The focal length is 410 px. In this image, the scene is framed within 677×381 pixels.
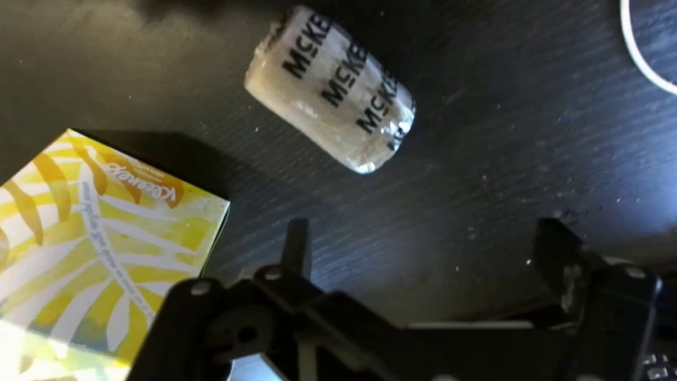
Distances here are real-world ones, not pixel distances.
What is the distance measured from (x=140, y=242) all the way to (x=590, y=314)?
0.215 m

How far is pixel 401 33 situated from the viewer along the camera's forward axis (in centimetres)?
21.1

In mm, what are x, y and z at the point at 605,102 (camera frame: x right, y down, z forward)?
(144, -47, 220)

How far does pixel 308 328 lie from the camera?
0.092 meters

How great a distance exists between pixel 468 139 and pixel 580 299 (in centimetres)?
13.1

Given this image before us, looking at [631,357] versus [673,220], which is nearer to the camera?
[631,357]

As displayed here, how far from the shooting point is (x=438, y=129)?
0.786 feet

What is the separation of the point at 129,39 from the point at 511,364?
249 mm

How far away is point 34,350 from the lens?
0.590 feet

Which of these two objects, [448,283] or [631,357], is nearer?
[631,357]

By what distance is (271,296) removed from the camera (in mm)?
106

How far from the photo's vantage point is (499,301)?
0.320 metres

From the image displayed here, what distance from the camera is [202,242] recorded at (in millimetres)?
246

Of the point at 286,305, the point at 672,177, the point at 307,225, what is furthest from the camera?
the point at 672,177

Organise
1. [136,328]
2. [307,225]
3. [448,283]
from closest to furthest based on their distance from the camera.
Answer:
[307,225]
[136,328]
[448,283]

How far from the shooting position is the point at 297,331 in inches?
3.82

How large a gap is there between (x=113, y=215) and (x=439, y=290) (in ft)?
0.754

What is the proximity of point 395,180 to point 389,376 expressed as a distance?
0.640ft

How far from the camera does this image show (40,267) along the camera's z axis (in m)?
0.197

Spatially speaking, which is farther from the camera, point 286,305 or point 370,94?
point 370,94

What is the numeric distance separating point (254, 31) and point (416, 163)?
120mm

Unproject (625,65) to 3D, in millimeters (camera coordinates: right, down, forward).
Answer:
(147, -64, 208)

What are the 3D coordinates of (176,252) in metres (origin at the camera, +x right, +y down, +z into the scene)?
(-0.091, 0.035, 0.234)
